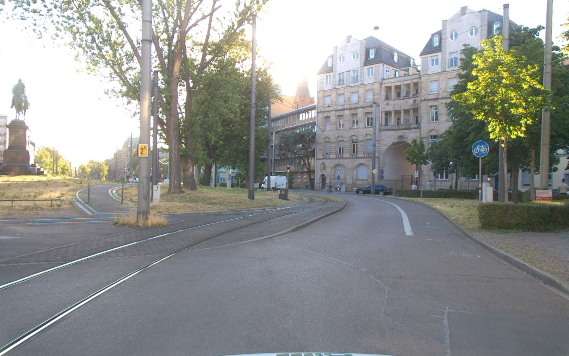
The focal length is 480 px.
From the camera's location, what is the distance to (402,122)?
75.6 metres

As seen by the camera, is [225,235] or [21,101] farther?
[21,101]

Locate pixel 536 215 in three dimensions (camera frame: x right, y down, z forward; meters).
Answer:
(8.43, 1.32, 16.32)

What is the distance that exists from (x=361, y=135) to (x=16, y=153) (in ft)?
165

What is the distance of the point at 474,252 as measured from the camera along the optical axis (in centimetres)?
1213

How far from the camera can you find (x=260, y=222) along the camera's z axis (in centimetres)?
1888

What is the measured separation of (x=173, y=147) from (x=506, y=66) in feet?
60.5

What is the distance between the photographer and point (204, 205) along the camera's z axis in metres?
25.9

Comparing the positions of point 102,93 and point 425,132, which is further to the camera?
point 425,132

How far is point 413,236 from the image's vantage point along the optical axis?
15528 millimetres

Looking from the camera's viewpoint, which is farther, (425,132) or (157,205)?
(425,132)

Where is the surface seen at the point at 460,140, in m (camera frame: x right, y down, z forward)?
(15.08, -2.90, 42.10)

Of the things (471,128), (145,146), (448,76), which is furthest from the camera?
(448,76)

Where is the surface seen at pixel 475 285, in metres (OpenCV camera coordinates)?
(3.06, 1.72, 7.85)

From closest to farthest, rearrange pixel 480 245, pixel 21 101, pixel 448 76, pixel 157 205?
1. pixel 480 245
2. pixel 157 205
3. pixel 21 101
4. pixel 448 76

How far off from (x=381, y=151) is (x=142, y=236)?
67.0 meters

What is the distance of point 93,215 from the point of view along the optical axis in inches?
782

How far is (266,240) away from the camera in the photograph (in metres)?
13.0

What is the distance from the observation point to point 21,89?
2111 inches

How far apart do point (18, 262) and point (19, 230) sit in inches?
232

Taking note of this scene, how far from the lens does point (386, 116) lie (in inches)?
3104

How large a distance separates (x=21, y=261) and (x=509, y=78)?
57.0 ft

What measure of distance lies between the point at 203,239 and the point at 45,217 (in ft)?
29.9
